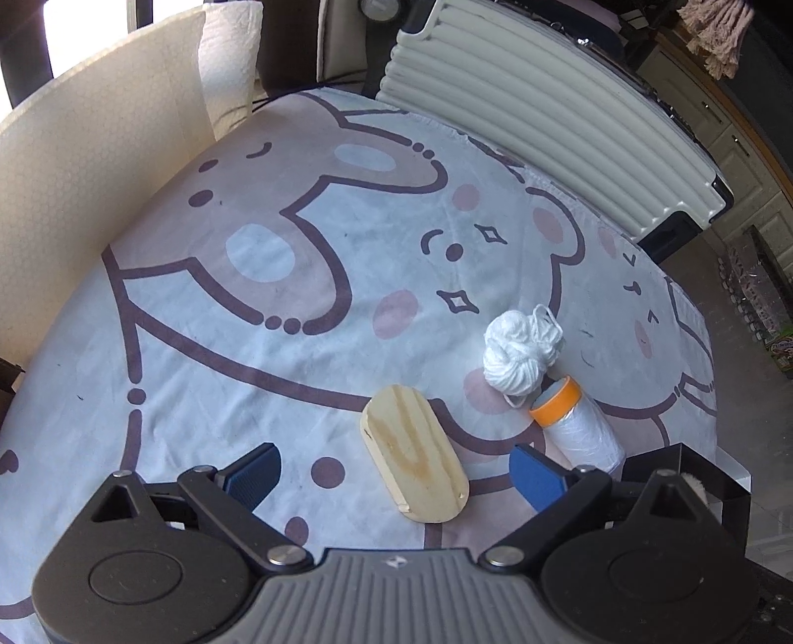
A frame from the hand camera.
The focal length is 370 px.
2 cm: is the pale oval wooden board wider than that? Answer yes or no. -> Yes.
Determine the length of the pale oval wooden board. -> 9.1 cm.
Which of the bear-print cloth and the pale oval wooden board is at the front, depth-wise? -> The pale oval wooden board.
